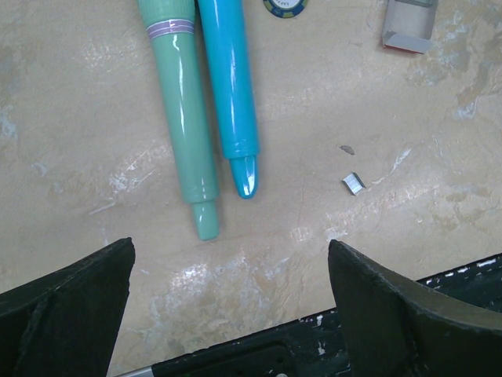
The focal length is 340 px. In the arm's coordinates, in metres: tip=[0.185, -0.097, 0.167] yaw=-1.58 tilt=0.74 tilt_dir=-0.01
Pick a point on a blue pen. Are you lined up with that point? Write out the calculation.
Blue pen: at (230, 113)
Going straight down, the gripper lands at: (238, 200)
Offset right in the picture ≈ -0.006 m
Offset up in the picture ≈ 0.073 m
Picture right, in the arm's axes = (cos(yaw), sin(yaw)) = (cos(-1.58), sin(-1.58)) = (-0.009, -1.000)
Picture up, in the arm's axes = (-sin(yaw), cos(yaw)) = (1.000, -0.009)
Move = offset right × picture right + offset up × picture up = -0.006 × (-0.009, -1.000) + 0.073 × (1.000, -0.009) = (0.073, 0.005) m
New position = tip + move = (0.185, -0.097) + (0.073, 0.005) = (0.258, -0.092) m
Length of the move = √(0.073² + 0.005²) = 0.073 m
Lined up (within 0.02 m)? 0.073 ≥ 0.02, so no
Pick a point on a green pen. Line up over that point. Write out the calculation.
Green pen: at (189, 111)
Going straight down, the gripper lands at: (238, 200)
Offset right in the picture ≈ -0.039 m
Offset up in the picture ≈ 0.075 m
Picture right, in the arm's axes = (cos(yaw), sin(yaw)) = (cos(-1.58), sin(-1.58)) = (-0.009, -1.000)
Picture up, in the arm's axes = (-sin(yaw), cos(yaw)) = (1.000, -0.009)
Move = offset right × picture right + offset up × picture up = -0.039 × (-0.009, -1.000) + 0.075 × (1.000, -0.009) = (0.075, 0.038) m
New position = tip + move = (0.185, -0.097) + (0.075, 0.038) = (0.260, -0.059) m
Length of the move = √(0.075² + 0.038²) = 0.084 m
Lined up before moving (within 0.02 m)? 0.084 ≥ 0.02, so no
